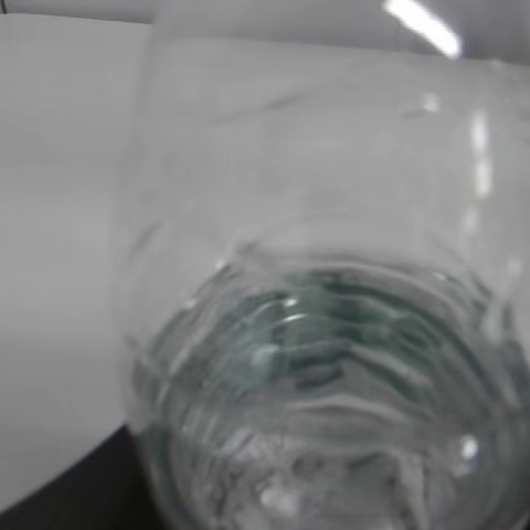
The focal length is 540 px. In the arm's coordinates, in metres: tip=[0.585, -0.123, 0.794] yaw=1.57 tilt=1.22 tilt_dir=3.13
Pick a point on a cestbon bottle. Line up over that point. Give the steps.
Cestbon bottle: pixel (352, 276)
Spot straight below the gripper: (323, 520)
Gap right in the image ≈ 0.012 m
Gap up in the image ≈ 0.099 m
Image right, in the arm's axes = (cos(yaw), sin(yaw)) = (cos(1.57), sin(1.57)) = (0.001, 1.000)
Image up, in the arm's axes = (-sin(yaw), cos(yaw)) = (-1.000, 0.001)
Move = gap right × image right + gap up × image up = 0.012 × (0.001, 1.000) + 0.099 × (-1.000, 0.001) = (-0.099, 0.012) m
Goal = tip + move = (0.585, -0.123) + (-0.099, 0.012) = (0.486, -0.111) m
Length of the move = √((-0.099)² + 0.012²) = 0.100 m
Lined up before the move (within 0.02 m)? 0.100 ≥ 0.02, so no
